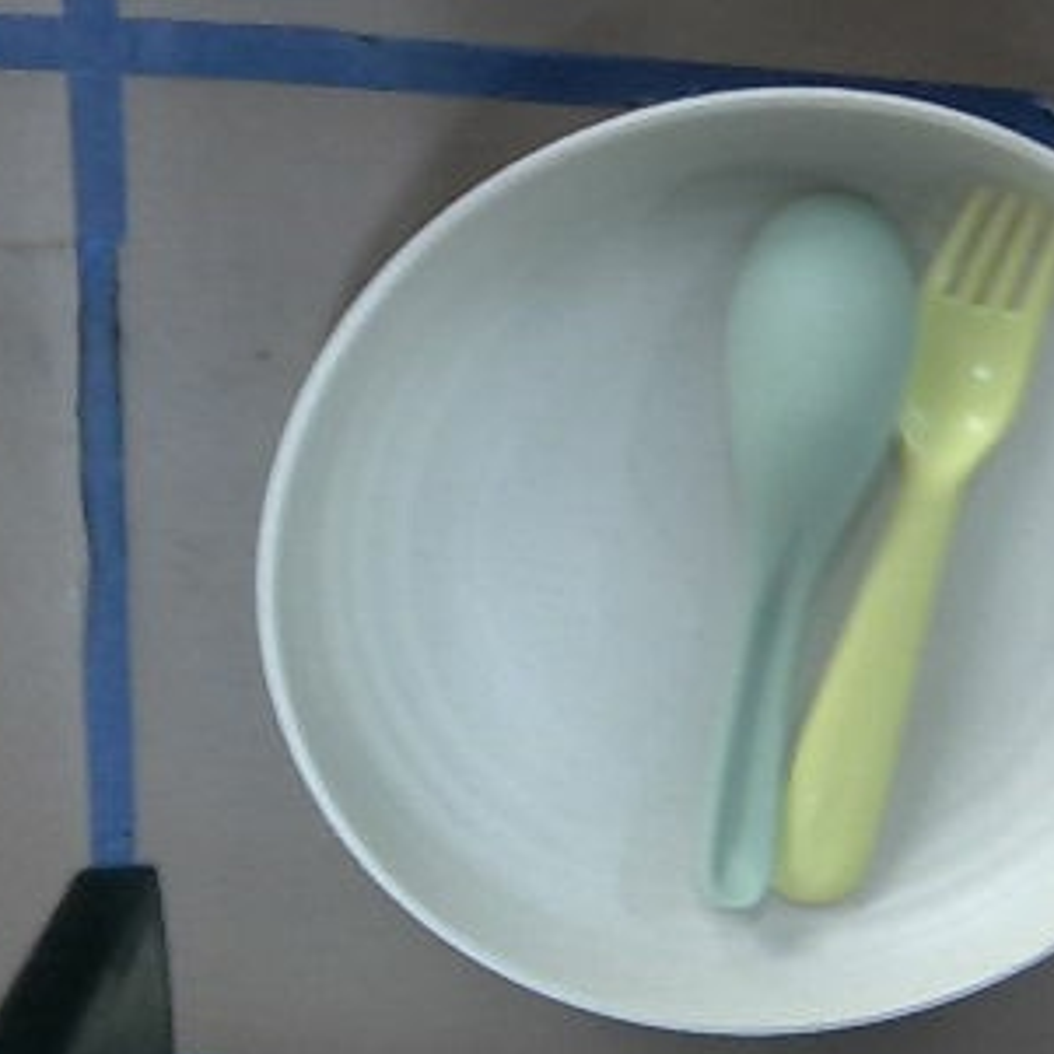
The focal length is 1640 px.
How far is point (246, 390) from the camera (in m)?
0.32
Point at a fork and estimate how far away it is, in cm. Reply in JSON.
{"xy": [992, 274], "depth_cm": 30.5}
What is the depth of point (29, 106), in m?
0.30
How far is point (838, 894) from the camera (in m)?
0.35
